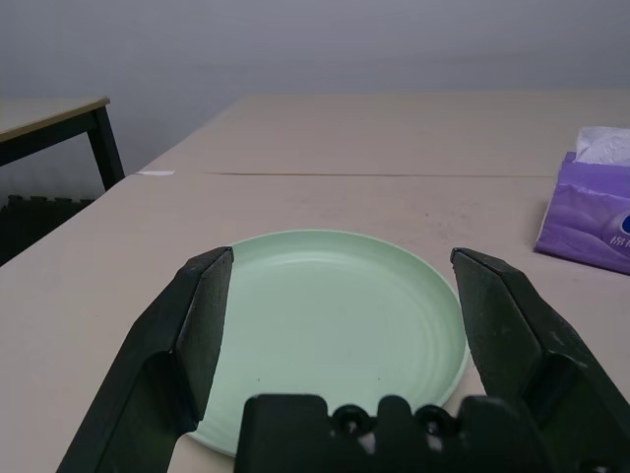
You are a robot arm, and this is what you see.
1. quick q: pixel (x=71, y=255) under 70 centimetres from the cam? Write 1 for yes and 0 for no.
1
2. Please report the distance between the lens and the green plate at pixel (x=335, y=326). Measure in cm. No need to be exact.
25 centimetres
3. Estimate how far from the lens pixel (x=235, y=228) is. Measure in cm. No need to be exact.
39 centimetres
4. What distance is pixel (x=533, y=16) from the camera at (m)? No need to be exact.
1.25 metres
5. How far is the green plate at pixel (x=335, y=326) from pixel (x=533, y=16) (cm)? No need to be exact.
145 centimetres
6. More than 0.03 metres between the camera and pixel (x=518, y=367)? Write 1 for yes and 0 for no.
1
